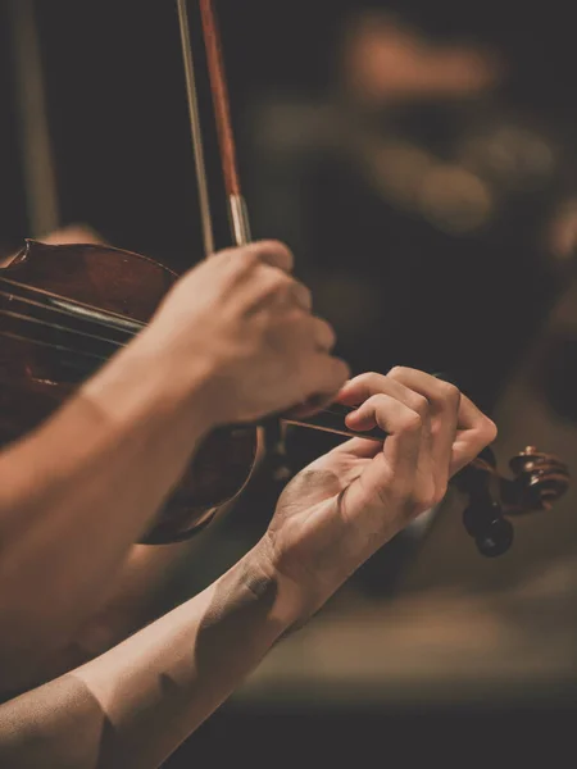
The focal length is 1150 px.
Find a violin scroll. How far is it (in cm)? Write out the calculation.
Position in the image: (508, 495)
Opposite edges: (466, 528), (557, 458)
Size in pixels = √((557 - 466)² + (528 - 458)²) = 115 px
Real size ≈ 6.6 cm
Depth = focal length · real size / size in pixels = 1150 · 6.6 / 115 = 66.0 cm
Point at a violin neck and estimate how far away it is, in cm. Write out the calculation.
Position in the image: (336, 423)
Opposite edges: (284, 417), (386, 435)
Size in pixels = √((386 - 284)² + (435 - 417)²) = 104 px
Real size ≈ 5.2 cm
Depth = focal length · real size / size in pixels = 1150 · 5.2 / 104 = 57.5 cm
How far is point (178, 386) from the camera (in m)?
0.446
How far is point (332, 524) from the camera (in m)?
0.610
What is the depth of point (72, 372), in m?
0.521
